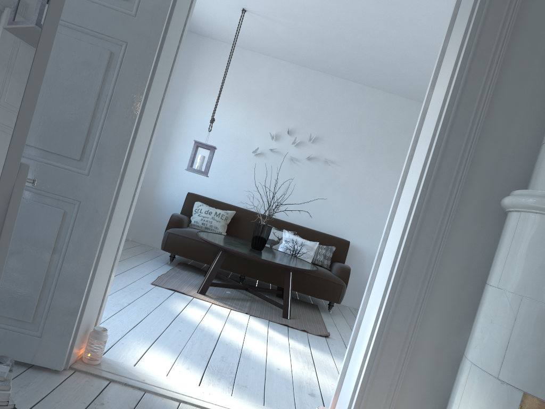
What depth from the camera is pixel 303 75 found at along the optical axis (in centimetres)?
610

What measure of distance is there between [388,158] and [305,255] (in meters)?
1.74

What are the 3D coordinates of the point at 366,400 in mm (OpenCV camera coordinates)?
(423, 844, 2124)

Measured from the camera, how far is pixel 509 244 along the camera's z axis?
1.87m

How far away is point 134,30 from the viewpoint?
204 cm

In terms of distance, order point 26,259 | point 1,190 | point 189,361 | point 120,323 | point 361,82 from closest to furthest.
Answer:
point 1,190, point 26,259, point 189,361, point 120,323, point 361,82

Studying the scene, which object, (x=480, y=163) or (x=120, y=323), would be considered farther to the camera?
(x=120, y=323)

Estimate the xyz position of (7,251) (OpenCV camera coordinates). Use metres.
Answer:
(-0.81, 0.12, 1.44)

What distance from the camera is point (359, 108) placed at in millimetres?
6110

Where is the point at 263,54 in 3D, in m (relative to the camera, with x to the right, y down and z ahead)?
(-0.12, -2.06, 6.10)

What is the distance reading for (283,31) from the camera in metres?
5.09

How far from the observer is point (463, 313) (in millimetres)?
2168

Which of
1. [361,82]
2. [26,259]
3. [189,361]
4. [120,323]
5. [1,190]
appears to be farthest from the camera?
[361,82]

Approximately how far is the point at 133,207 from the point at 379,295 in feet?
4.28

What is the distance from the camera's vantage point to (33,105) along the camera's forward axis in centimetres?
147

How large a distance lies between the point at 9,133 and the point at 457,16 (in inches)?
81.3

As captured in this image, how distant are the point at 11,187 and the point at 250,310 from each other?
10.2ft

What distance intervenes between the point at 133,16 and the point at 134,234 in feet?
14.5

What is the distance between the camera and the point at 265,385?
269cm

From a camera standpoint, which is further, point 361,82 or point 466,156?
point 361,82

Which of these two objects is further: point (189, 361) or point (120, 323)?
point (120, 323)

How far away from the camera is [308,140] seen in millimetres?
6076

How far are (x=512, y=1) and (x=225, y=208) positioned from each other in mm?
4246
